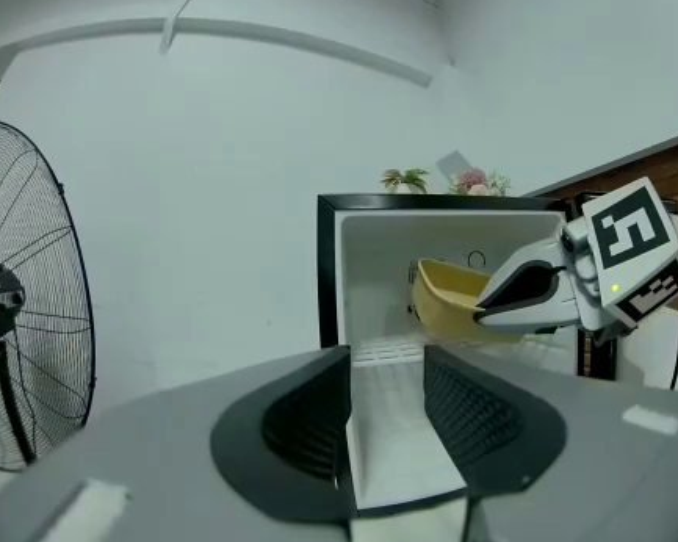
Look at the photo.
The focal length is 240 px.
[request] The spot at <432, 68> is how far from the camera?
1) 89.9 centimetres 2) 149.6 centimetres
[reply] 1
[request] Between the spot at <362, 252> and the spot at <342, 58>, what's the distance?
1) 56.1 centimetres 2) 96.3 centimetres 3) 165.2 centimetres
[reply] 2
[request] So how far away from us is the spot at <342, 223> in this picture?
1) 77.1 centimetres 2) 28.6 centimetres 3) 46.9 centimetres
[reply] 2
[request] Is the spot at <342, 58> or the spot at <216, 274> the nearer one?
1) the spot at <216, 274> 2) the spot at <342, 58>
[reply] 1
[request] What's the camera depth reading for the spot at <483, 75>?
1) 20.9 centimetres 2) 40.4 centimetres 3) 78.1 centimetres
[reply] 3
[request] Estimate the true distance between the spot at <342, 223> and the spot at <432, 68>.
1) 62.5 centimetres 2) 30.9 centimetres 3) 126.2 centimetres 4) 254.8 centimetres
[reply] 3
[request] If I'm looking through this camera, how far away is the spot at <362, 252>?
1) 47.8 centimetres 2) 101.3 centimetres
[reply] 1
